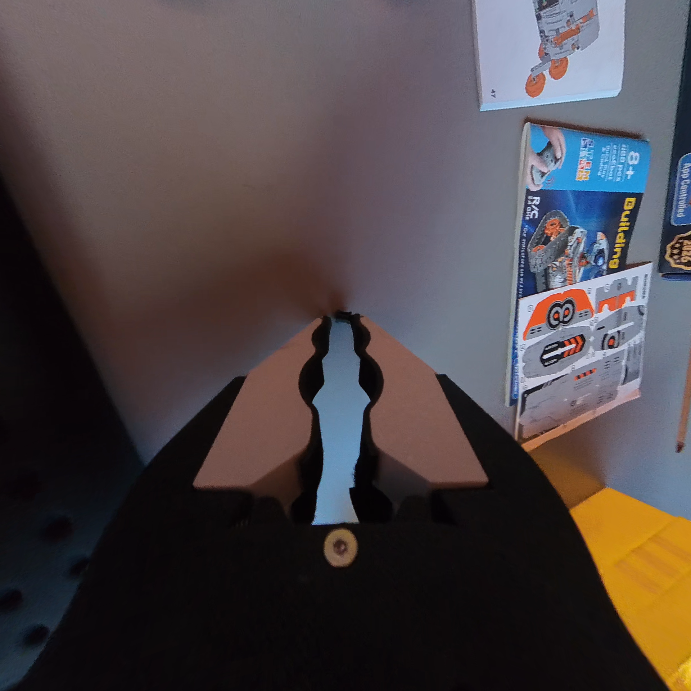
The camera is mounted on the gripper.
Q: Next: the surface at (118, 373) or the white instruction page located at (549, 52), which is closer to the camera?
A: surface at (118, 373)
Q: How far is the white instruction page located at (549, 52) located from the blue booklet located at (583, 224), in mm? No need to be exact. Leave out the unit.
A: 107
Q: Find the depth of the sticker sheet located at (583, 355). Report lengths in mm. No need to be exact. Leave out the unit.
A: 242
